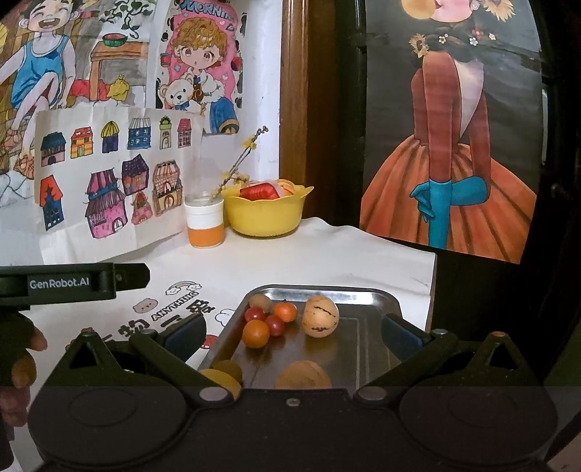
### What's the z-distance of the orange-and-white cup from the camera?
514 millimeters

### The pale streaked melon-like fruit near (321, 315) width?
39 millimeters

### Order the yellow bowl and the tan round fruit near (303, 375) by distance to the camera: which is closest?
The tan round fruit

### The orange tomato and the brownish fruit near (260, 302): which is further from the camera?
The brownish fruit

### How long would a straight line from the metal tray near (374, 296) to the orange tomato near (255, 334) be?
169 millimeters

### How far away does the metal tray sit from the point where this was shot?
349 millimeters

